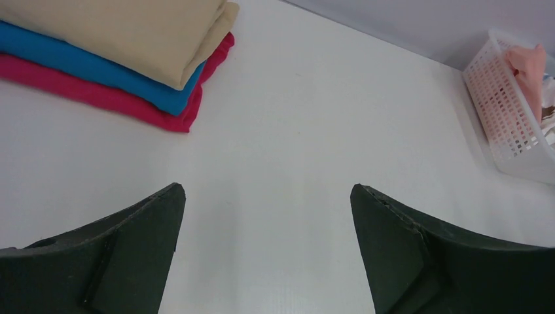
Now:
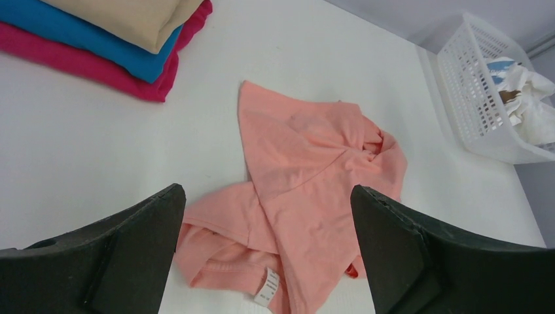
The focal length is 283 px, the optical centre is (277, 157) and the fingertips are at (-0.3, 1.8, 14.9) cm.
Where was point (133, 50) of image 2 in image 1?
[160, 87]
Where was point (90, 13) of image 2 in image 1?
[124, 58]
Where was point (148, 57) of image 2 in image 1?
[174, 94]
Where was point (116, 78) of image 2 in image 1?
[145, 113]
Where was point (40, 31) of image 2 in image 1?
[81, 75]
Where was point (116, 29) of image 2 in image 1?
[145, 70]
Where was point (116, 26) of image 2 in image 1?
[146, 68]
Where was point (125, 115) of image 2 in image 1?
[152, 145]
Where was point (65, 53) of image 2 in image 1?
[100, 91]
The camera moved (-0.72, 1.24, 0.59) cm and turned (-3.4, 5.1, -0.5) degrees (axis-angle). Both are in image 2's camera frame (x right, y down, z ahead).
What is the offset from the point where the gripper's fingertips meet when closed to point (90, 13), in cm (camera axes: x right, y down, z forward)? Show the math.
Same point in image 1: (124, 58)
Lens distortion: small
Corrected for the turn = (124, 58) rotated by (3.4, -5.1, 0.5) degrees = (86, 31)
Shift in y = 31 - 13 = 18 px
Pixels from centre = 31 - 157 = -126 px
Depth = (focal length * move down - pixels from centre * move ahead) / shift = (283 * 1.24 - (-126) * 0.59) / 18 = (350.92 - (-74.34)) / 18 = 425.26 / 18 = 23.6 cm
Right of the camera ~ -15.8 cm
Down from the camera ~ -12.2 cm
Offset = (right, down, depth) - fingertips = (-15.8, -12.2, 23.6) - (-0.3, 1.8, 14.9) = (-15.5, -14.0, 8.7) cm
Between the fingers? no
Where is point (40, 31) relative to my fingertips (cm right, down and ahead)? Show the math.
Same point in image 1: (81, 75)
Lens distortion: small
Corrected for the turn = (81, 75) rotated by (3.4, -5.1, 0.5) degrees = (37, 48)
Shift in y = 48 - 31 = 17 px
Pixels from centre = 48 - 157 = -109 px
Depth = (focal length * move down - pixels from centre * move ahead) / shift = (283 * 1.24 - (-109) * 0.59) / 17 = (350.92 - (-64.31)) / 17 = 415.23 / 17 = 24.4 cm
Right of the camera ~ -20.7 cm
Down from the camera ~ -11.0 cm
Offset = (right, down, depth) - fingertips = (-20.7, -11.0, 24.4) - (-0.3, 1.8, 14.9) = (-20.4, -12.8, 9.5) cm
Between the fingers? no
